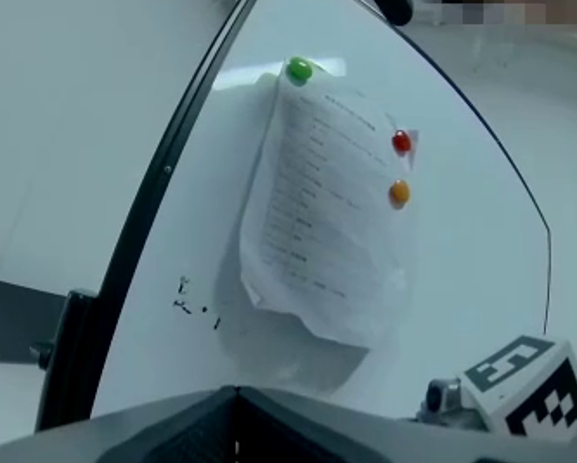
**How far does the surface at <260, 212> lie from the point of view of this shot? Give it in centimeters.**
20.9 cm.

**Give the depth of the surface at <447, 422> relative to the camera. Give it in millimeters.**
139 mm.

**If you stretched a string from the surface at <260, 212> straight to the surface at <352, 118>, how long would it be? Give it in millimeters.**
185 mm.

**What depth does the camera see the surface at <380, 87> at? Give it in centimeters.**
35.4 cm.

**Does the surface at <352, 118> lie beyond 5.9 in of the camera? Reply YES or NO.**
YES.

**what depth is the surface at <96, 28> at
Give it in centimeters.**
68.1 cm.

